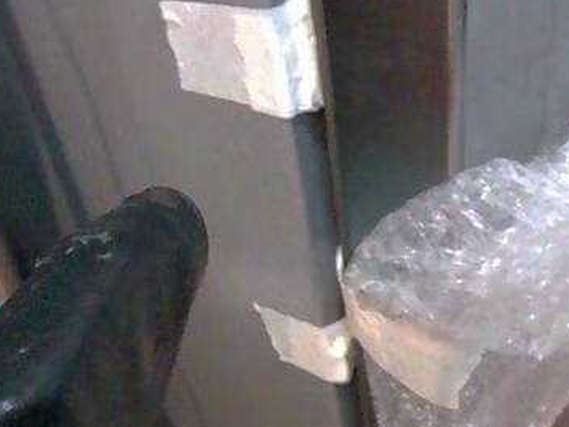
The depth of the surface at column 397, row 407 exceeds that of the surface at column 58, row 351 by 17.5 centimeters.
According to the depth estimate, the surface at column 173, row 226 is 9.0 centimeters from the camera.
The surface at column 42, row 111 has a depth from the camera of 34.4 centimeters.
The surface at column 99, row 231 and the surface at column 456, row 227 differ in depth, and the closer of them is the surface at column 99, row 231.
